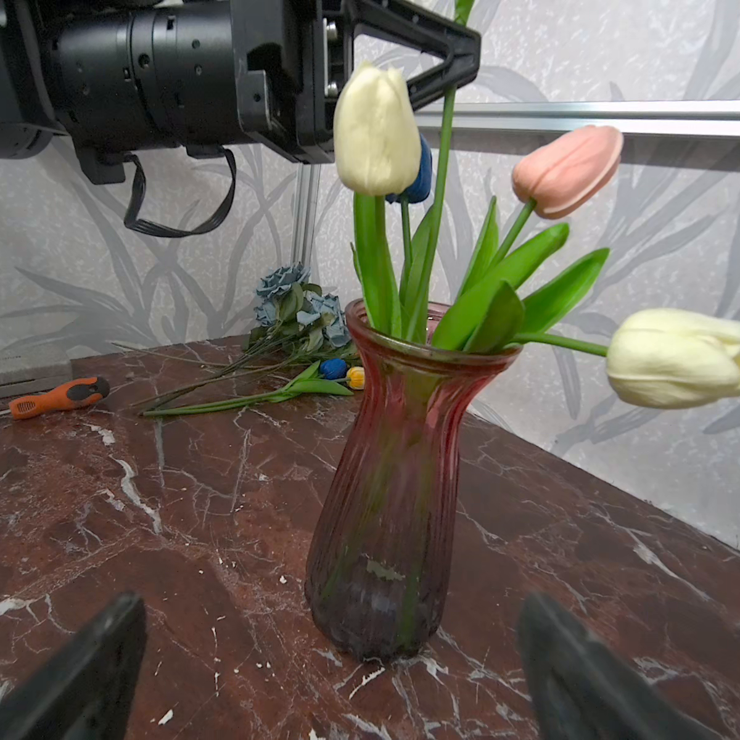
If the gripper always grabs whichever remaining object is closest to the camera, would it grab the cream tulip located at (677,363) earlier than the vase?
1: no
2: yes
2
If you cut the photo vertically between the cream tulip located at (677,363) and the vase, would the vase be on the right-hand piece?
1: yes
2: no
2
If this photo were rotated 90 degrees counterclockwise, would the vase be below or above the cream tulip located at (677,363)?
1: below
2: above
1
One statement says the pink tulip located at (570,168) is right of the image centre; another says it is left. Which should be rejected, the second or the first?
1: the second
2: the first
1
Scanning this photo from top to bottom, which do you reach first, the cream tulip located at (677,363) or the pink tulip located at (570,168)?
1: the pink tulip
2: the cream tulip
1
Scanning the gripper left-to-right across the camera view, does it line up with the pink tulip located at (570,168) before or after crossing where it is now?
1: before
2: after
2
